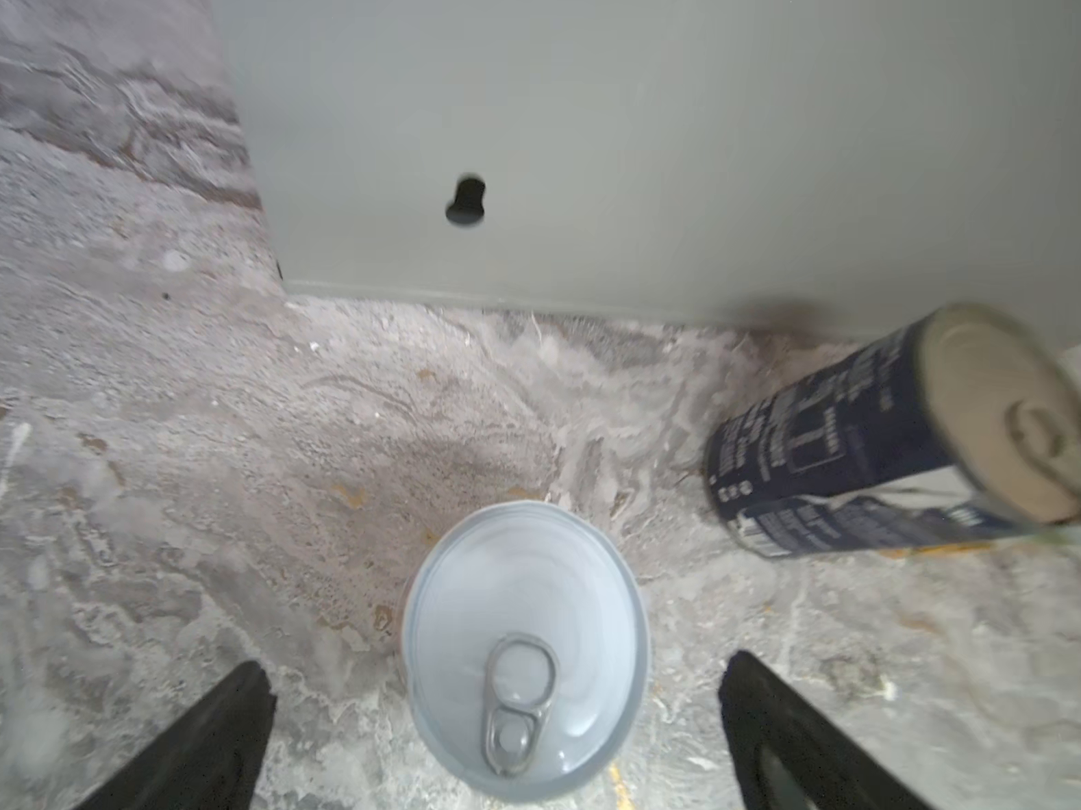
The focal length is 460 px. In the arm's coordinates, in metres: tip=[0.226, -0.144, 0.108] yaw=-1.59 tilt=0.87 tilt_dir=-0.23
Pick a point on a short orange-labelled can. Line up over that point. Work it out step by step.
Short orange-labelled can: pixel (527, 651)
Where the gripper would land: (456, 668)
Gap right in the image ≈ 0.020 m
Gap up in the image ≈ 0.004 m
Image right, in the arm's axes = (cos(yaw), sin(yaw)) = (cos(-1.59), sin(-1.59)) = (-0.019, -1.000)
Image up, in the arm's axes = (-sin(yaw), cos(yaw)) = (1.000, -0.019)
Move = gap right × image right + gap up × image up = 0.020 × (-0.019, -1.000) + 0.004 × (1.000, -0.019) = (0.004, -0.020) m
Target = tip + move = (0.226, -0.144) + (0.004, -0.020) = (0.230, -0.164) m
Distance to move = √(0.004² + (-0.020)²) = 0.02040 m
Already lined up (within 0.02 m)? 0.02040 ≥ 0.02, so no
